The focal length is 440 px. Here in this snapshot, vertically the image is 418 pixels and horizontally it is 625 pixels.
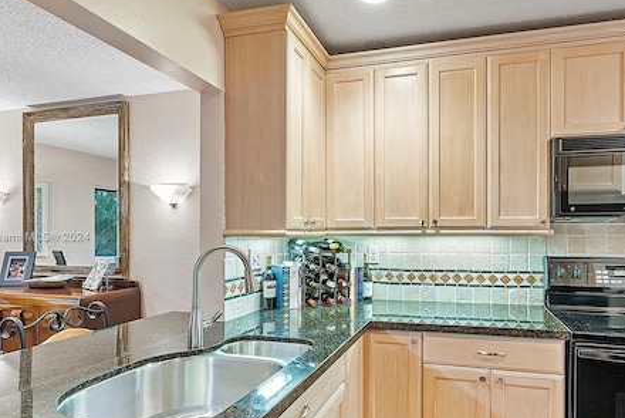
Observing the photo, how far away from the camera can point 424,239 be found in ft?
8.78

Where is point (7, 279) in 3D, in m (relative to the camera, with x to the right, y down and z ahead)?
(-2.36, 0.56, 3.69)

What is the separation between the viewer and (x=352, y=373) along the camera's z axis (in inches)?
76.2

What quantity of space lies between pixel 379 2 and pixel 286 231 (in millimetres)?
1169

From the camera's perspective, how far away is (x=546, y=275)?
7.68 feet

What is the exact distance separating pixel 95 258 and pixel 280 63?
248cm

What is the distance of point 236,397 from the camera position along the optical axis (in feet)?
5.26

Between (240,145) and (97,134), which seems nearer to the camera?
(240,145)

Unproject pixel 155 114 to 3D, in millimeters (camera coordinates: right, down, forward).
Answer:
(-1222, -737, 3700)

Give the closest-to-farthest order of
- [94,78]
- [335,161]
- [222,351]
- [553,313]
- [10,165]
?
[222,351]
[553,313]
[335,161]
[94,78]
[10,165]

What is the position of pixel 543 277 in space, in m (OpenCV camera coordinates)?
(1.34, 0.40, 2.38)

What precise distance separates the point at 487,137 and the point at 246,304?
1.56 meters

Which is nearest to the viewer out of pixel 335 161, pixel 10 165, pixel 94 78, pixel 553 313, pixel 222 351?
pixel 222 351

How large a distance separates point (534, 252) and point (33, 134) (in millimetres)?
4062

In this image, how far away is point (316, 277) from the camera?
2561 millimetres

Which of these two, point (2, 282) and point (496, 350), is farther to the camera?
point (2, 282)

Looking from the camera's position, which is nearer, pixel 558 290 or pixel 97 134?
pixel 558 290

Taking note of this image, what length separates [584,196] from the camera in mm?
2055

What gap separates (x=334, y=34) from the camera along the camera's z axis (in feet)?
8.23

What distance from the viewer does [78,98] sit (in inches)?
153

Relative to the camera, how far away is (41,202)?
396cm

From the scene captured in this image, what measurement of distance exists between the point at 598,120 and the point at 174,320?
91.5 inches

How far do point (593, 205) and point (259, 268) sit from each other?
1.76 metres
